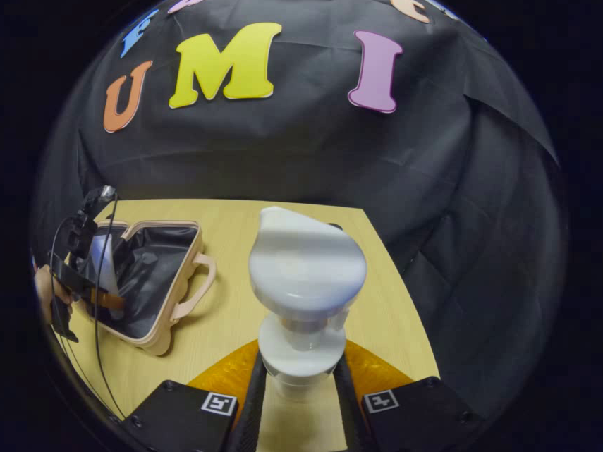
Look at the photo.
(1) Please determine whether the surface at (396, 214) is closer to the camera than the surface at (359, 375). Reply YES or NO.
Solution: NO.
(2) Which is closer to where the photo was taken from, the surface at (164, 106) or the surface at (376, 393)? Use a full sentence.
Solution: Looking at the surface at (164, 106) and the surface at (376, 393), the camera sits closer to the surface at (376, 393).
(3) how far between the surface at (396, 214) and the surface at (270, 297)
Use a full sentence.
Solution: From the surface at (396, 214) to the surface at (270, 297) it is 79.7 cm.
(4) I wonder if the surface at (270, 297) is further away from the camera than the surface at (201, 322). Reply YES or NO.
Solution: NO.
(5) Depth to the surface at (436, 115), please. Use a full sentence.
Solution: Measured from the camera, the surface at (436, 115) is 55.1 cm away.
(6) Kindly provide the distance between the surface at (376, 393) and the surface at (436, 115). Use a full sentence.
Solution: The 3D distance between the surface at (376, 393) and the surface at (436, 115) comes to 82.4 cm.
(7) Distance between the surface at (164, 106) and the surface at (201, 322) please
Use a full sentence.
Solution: Going straight from the surface at (164, 106) to the surface at (201, 322) covers 71.3 cm.
